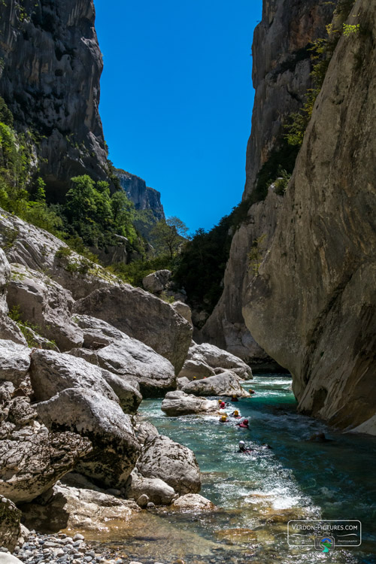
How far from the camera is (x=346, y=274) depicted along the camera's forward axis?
13.2 metres

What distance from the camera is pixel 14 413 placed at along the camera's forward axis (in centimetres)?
597

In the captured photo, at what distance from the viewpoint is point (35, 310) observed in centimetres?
1230

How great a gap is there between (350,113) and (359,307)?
5452 millimetres

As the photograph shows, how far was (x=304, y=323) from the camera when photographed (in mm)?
15547

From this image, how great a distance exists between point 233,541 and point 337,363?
8665mm

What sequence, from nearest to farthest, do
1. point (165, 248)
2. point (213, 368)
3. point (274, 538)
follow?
point (274, 538) < point (213, 368) < point (165, 248)

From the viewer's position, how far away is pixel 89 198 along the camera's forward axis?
56.2 m

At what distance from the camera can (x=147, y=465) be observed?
6883 millimetres

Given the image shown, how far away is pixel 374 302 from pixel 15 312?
10.2m

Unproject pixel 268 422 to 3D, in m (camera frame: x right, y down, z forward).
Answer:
(2.56, 4.49, 13.14)

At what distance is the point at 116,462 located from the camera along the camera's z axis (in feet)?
19.9

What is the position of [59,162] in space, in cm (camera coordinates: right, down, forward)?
(-1734, -1612, 5553)

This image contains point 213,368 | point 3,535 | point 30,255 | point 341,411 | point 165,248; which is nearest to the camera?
point 3,535

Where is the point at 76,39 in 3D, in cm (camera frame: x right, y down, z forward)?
(-1671, -3628, 6144)

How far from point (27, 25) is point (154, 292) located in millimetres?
40887

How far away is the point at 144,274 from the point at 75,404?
137 feet

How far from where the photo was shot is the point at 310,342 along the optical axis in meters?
15.1

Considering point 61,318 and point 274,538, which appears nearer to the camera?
point 274,538

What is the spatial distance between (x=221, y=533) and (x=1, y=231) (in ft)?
43.5

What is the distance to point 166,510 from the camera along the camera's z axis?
5852mm

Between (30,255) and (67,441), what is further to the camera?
(30,255)

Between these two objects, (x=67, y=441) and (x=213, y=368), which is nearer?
(x=67, y=441)
